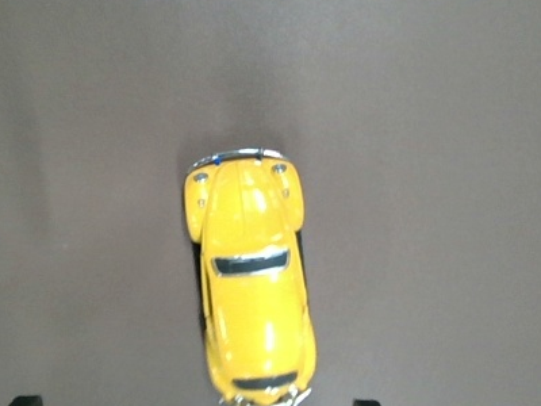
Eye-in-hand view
point <340, 345> further than 40cm from cam
(yes/no)

no

How far is it from the car near <250, 295> over to point <158, 66>?

9.9cm

Nearer to camera: point <346, 194>, or the car near <250, 295>?

the car near <250, 295>

